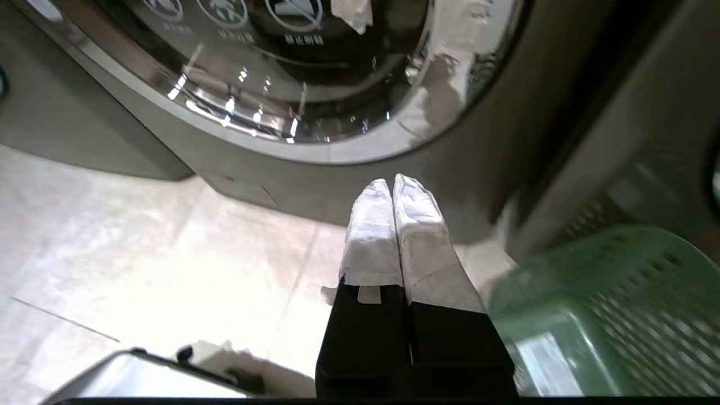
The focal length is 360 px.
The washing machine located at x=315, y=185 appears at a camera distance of 0.68 m.
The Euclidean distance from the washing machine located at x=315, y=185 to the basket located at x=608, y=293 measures 0.54 m.
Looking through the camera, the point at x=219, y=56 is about 0.43 m away.
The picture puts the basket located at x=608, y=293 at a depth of 0.60 m.
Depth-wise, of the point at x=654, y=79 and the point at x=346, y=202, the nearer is the point at x=654, y=79.
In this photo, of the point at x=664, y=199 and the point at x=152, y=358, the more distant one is the point at x=152, y=358.
